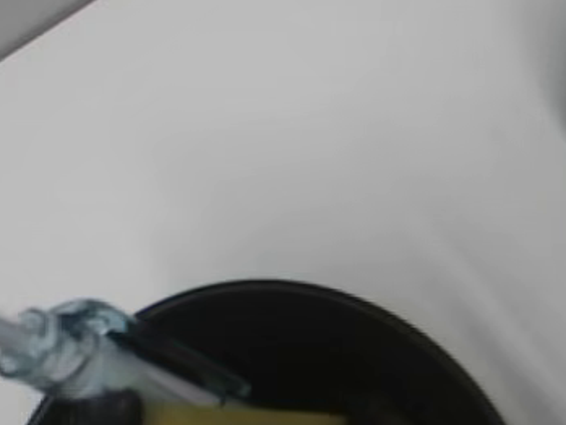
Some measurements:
[request] Camera distance of the pen holder at pixel (469, 417), in millimeters? Format: JSON
[reply] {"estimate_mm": 133}
[request] Camera distance of the spot at pixel (534, 124), in millimeters? Format: JSON
[reply] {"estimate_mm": 254}
[request] Camera distance of the spot at pixel (222, 25), in millimeters? Format: JSON
[reply] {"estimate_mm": 274}
[request] Camera distance of the spot at pixel (2, 138), in millimeters? Format: JSON
[reply] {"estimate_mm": 263}
[request] Camera distance of the spot at pixel (539, 318), in millimeters? Format: JSON
[reply] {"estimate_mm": 232}
